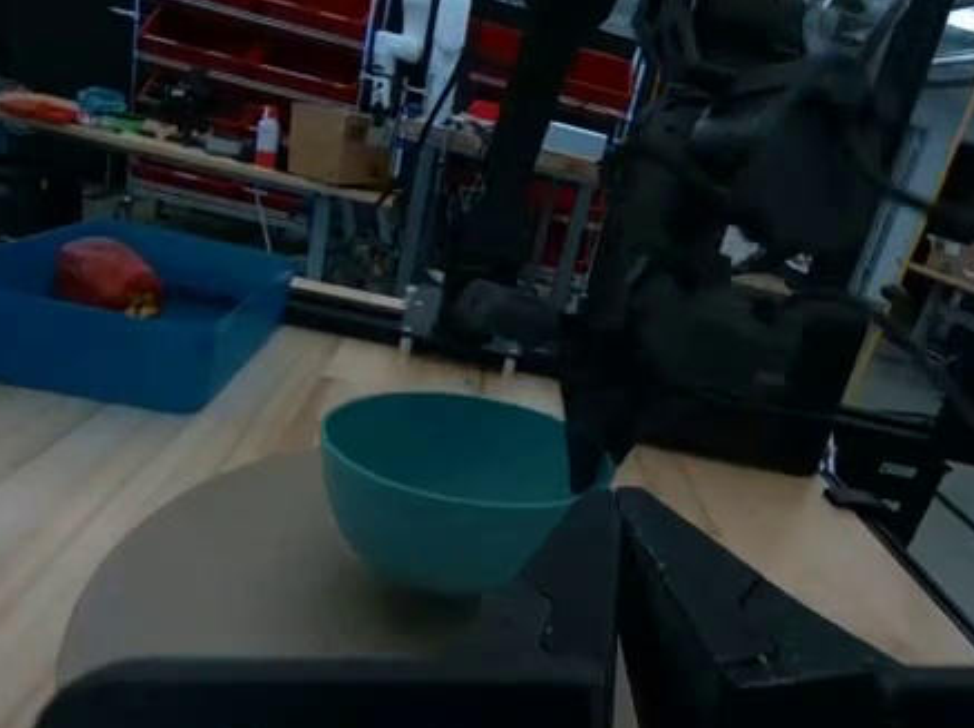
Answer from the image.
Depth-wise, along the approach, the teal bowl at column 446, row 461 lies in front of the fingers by 301 mm.
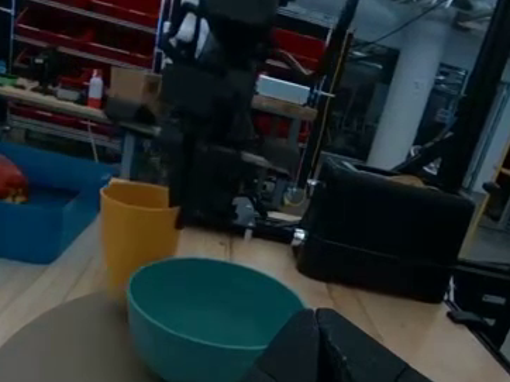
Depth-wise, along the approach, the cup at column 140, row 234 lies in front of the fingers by 284 mm.
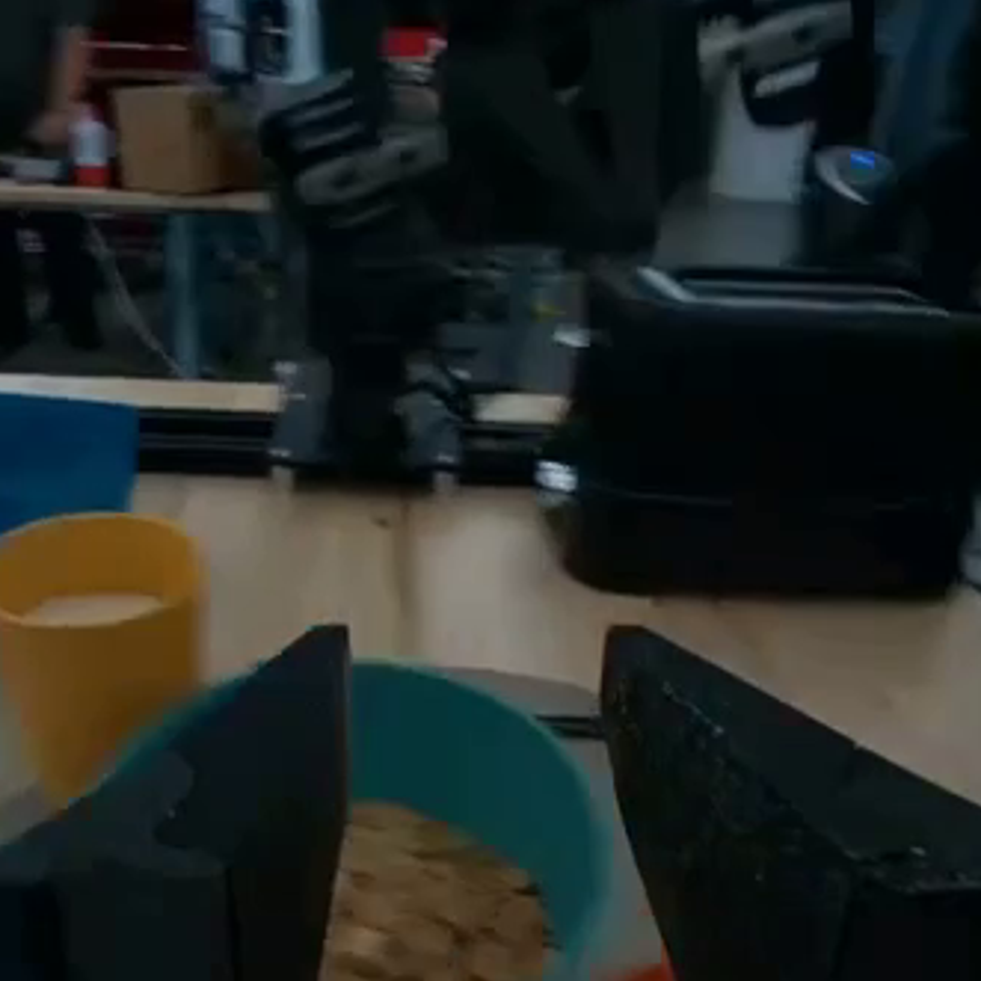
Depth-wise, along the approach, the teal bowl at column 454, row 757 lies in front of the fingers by 186 mm.
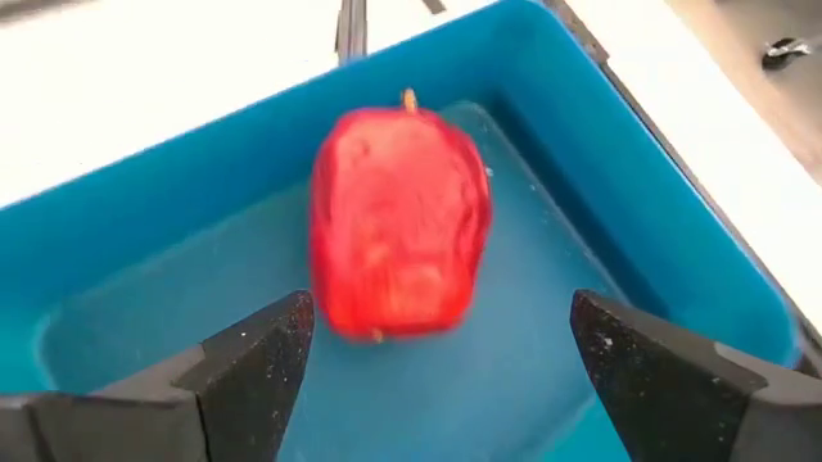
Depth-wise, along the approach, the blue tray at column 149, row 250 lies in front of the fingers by 71 mm.
